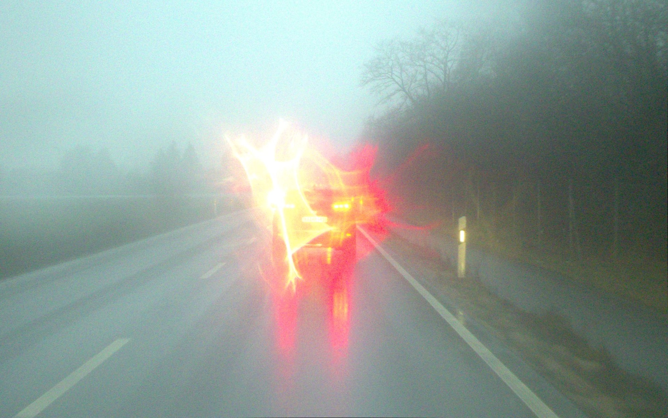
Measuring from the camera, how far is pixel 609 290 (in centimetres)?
2045

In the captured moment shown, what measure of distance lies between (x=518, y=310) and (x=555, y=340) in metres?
3.82

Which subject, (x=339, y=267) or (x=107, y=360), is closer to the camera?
(x=107, y=360)

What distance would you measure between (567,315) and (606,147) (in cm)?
1635

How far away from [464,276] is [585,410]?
38.2 ft

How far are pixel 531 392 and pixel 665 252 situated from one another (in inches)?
796

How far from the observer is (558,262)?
27744 mm

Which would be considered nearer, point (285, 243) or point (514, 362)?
point (514, 362)

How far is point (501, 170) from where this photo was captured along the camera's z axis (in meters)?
48.4

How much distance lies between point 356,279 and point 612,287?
212 inches

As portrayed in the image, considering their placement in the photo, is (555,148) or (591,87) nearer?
(591,87)

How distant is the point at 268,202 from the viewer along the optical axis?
935 inches

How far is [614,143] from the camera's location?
96.0 feet

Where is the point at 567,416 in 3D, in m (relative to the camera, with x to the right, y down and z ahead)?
(1.54, 1.37, 7.77)

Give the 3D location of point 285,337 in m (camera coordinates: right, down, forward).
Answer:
(-0.91, 2.60, 23.65)

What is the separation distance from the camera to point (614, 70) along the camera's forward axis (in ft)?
95.2

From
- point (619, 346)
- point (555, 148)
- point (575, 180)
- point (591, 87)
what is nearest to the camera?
point (619, 346)

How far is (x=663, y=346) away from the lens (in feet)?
43.4

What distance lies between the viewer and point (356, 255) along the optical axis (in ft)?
78.1

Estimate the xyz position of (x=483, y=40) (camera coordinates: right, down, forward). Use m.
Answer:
(6.99, -7.47, 54.76)

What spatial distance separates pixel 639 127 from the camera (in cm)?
2945

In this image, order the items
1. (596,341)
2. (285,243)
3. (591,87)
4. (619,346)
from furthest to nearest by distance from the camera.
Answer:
(591,87) → (285,243) → (596,341) → (619,346)

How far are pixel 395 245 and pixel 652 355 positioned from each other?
1198 cm
